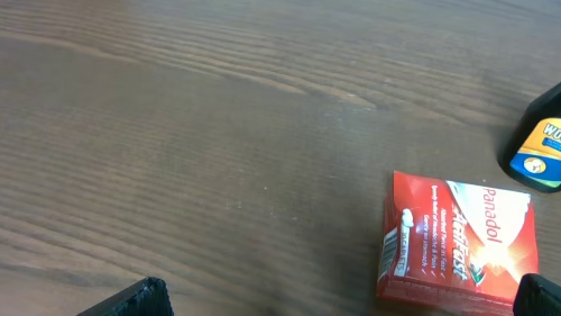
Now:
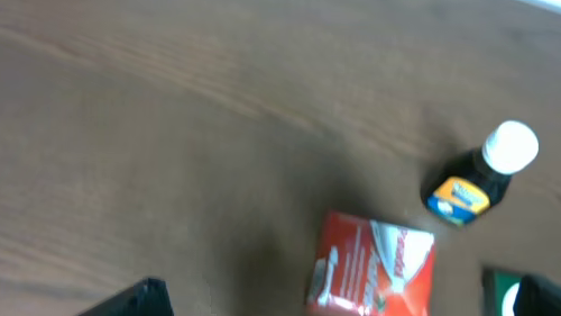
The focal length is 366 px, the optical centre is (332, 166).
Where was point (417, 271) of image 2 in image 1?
[517, 233]
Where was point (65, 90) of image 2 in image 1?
[102, 83]
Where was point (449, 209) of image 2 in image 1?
[541, 167]
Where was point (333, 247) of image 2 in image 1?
[406, 211]
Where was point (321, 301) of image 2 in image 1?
[398, 275]
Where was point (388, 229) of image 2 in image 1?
[471, 188]
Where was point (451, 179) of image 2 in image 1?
[542, 123]
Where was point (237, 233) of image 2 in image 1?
[286, 210]
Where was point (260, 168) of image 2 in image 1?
[308, 143]
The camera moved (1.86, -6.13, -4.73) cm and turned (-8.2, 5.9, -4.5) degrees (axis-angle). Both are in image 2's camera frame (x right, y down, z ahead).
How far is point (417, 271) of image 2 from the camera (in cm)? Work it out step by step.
Match in image 1: (517, 233)
Lens distortion: small
With the camera's turn undone = (517, 233) rotated by (8.2, -5.9, 4.5) degrees = (466, 190)
Shift in y = 190 - 271 = -81 px
Pixels from centre = 190 - 166 = 24 px
Depth = (focal length · move down - pixels from centre · move ahead) / shift = (366 · (-6.13) - 24 · (-4.73)) / (-81) = (-2243.58 - (-113.52)) / (-81) = -2130.06 / (-81) = 26.3 cm
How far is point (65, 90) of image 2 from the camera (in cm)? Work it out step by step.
Match in image 1: (102, 83)
Lens distortion: small
With the camera's turn undone = (102, 83) rotated by (8.2, -5.9, 4.5) degrees = (42, -5)
Shift in y = -5 - 90 = -95 px
Pixels from centre = -5 - 166 = -171 px
Depth = (focal length · move down - pixels from centre · move ahead) / shift = (366 · (-6.13) - (-171) · (-4.73)) / (-95) = (-2243.58 - 808.83) / (-95) = -3052.41 / (-95) = 32.1 cm
